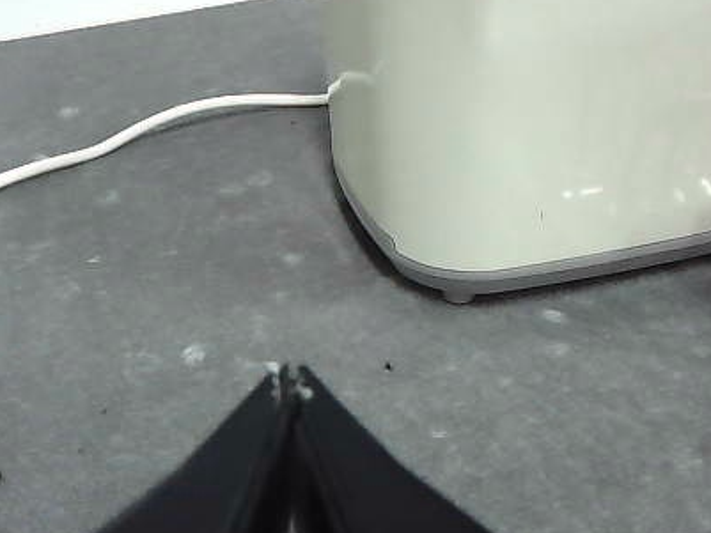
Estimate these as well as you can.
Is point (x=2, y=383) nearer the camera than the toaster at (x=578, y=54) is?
no
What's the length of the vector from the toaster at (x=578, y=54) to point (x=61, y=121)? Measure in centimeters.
approx 39.4 centimeters
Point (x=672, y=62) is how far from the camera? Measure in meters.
0.285 meters.
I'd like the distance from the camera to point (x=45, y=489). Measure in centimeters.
The depth is 27.7 centimeters.
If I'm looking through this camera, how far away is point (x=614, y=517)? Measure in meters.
It's about 0.256 meters away.
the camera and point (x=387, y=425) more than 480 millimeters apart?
no
